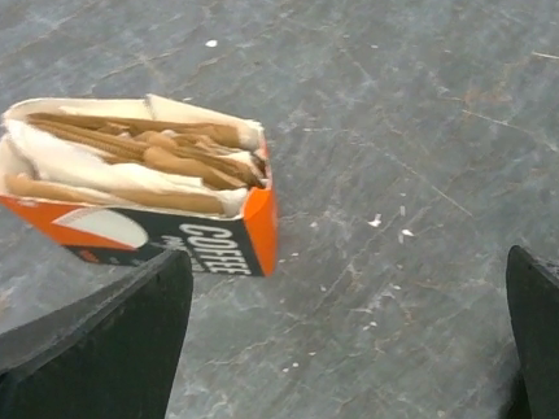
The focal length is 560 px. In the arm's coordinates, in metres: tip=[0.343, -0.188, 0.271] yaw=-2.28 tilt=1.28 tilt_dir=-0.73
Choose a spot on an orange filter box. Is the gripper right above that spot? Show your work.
Orange filter box: at (113, 235)
Where the gripper would land: (327, 365)
Error right in the image ≈ -0.128 m
Error up in the image ≈ 0.065 m
Image right, in the arm's axes = (cos(yaw), sin(yaw)) = (cos(-2.28), sin(-2.28)) = (-0.651, -0.759)
Image up, in the arm's axes = (-sin(yaw), cos(yaw)) = (0.759, -0.651)
Move = error right × image right + error up × image up = -0.128 × (-0.651, -0.759) + 0.065 × (0.759, -0.651) = (0.133, 0.055) m
New position = tip + move = (0.343, -0.188) + (0.133, 0.055) = (0.476, -0.133) m
Distance to move = √(0.133² + 0.055²) = 0.144 m
Lined up (within 0.02 m)? 0.144 ≥ 0.02, so no
